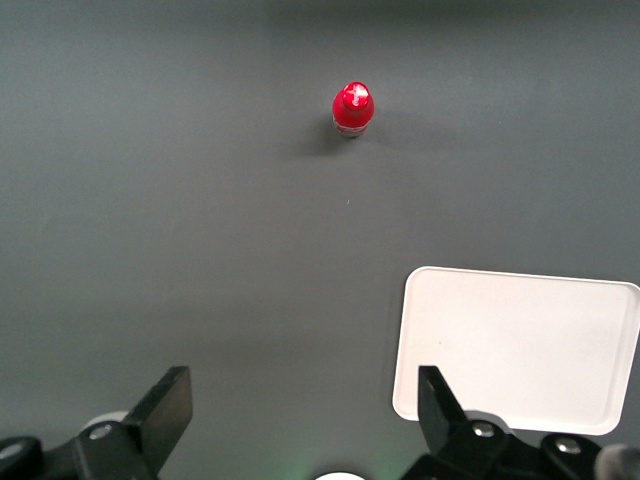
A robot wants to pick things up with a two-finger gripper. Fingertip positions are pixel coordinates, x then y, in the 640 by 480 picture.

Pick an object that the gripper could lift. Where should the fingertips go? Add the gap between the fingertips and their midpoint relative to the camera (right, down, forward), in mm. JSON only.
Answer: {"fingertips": [[326, 96], [380, 117]], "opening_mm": 66, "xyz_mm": [33, -152, 437]}

